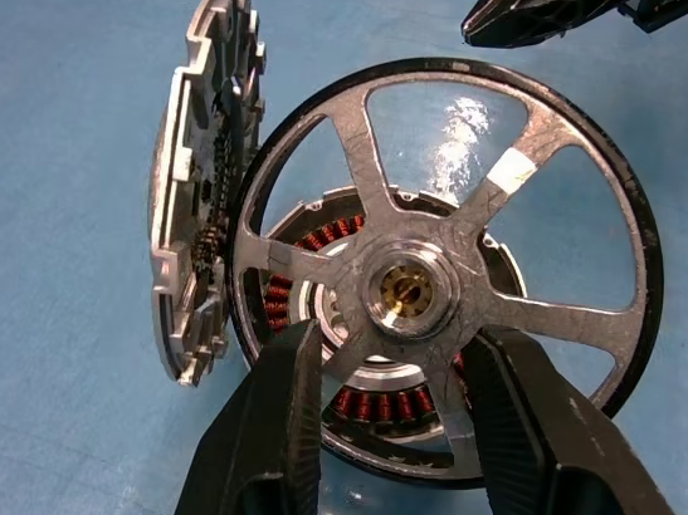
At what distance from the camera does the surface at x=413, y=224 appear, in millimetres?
The depth is 95 millimetres.

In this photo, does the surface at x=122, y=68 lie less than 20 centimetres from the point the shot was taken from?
No

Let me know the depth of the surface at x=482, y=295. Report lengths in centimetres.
Depth: 9.4 centimetres.

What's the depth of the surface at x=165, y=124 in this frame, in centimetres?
The surface at x=165, y=124 sits about 8.7 centimetres away.

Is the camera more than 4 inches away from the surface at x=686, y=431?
Yes

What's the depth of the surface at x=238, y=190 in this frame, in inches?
It's about 4.5 inches away.

